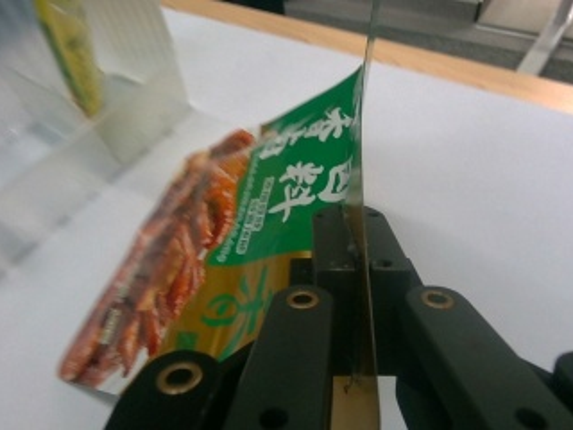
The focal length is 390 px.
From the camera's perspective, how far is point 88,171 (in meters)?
0.270

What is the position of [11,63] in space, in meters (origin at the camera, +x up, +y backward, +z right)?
(0.123, -0.327, -0.222)

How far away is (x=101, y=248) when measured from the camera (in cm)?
25.6

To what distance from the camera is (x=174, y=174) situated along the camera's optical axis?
283mm

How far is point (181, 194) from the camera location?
26.6 cm

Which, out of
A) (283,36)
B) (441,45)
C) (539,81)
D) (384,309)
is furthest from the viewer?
(441,45)

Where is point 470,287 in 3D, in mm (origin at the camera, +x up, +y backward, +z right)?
(-38, -197, 96)

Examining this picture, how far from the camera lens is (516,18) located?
1.461 meters

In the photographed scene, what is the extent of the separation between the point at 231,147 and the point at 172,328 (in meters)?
0.133

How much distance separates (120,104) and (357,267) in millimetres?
235

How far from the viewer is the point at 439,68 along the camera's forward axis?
0.341 meters

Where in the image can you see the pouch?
(246, 223)

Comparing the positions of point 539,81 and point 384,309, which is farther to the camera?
point 539,81

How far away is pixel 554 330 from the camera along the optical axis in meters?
0.177

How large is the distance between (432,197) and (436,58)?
0.185 m

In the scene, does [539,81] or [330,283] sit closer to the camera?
[330,283]

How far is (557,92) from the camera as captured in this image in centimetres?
30.2
